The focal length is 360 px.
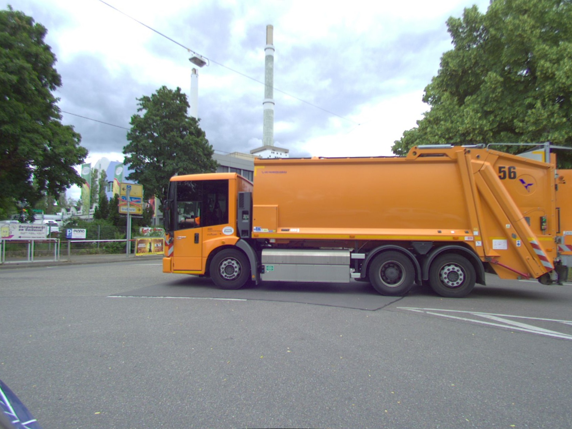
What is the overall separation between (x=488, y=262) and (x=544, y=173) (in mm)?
2273

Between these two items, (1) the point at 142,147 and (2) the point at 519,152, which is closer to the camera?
(2) the point at 519,152

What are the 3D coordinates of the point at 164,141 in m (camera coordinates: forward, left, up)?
(25.93, 8.86, 5.21)

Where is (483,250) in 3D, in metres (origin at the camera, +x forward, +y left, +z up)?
(8.11, -4.46, -0.80)

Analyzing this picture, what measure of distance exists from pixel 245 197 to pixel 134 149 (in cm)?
1846

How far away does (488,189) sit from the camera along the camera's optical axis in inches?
308

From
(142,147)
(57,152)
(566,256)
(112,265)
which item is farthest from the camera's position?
(142,147)

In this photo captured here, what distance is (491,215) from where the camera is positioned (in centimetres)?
784

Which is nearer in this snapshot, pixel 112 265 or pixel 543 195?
pixel 543 195

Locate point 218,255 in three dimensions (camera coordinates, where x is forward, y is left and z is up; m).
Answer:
(8.82, 1.69, -0.98)

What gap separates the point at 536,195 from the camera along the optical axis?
7824 mm

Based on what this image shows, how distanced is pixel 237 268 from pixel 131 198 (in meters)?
15.0

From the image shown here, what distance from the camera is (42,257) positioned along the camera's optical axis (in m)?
17.3

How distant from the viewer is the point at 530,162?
7911 mm

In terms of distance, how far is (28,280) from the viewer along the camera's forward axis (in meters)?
9.69

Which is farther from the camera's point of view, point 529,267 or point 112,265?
point 112,265

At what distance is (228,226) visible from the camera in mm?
8765

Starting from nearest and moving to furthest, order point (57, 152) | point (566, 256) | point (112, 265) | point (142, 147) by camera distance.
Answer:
point (566, 256) < point (112, 265) < point (57, 152) < point (142, 147)

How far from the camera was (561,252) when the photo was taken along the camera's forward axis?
7.60 meters

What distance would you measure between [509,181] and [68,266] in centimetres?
1544

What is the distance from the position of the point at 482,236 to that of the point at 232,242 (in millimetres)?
5640

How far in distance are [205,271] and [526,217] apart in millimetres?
7371

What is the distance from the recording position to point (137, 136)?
79.1ft
